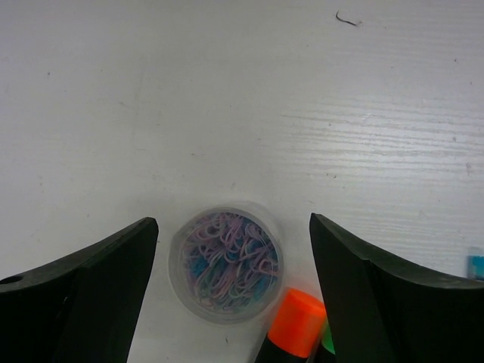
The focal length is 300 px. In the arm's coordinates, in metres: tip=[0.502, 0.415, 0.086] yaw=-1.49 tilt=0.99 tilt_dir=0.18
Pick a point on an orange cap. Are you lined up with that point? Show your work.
Orange cap: at (299, 321)
Where the gripper would land if lowered straight down: (233, 222)
Offset right in the image ≈ 0.032 m
Offset up in the image ≈ -0.058 m
Image right, in the arm's axes = (cos(yaw), sin(yaw)) = (cos(-1.49), sin(-1.49)) = (0.081, -0.997)
Image up, in the arm's axes = (-sin(yaw), cos(yaw)) = (0.997, 0.081)
Move = offset right × image right + offset up × image up = 0.032 × (0.081, -0.997) + (-0.058) × (0.997, 0.081) = (-0.055, -0.037) m
New position = tip + move = (0.502, 0.415) + (-0.055, -0.037) = (0.447, 0.378) m
Length of the move = √((-0.055)² + (-0.037)²) = 0.066 m
Lined up (within 0.02 m)? 0.066 ≥ 0.02, so no
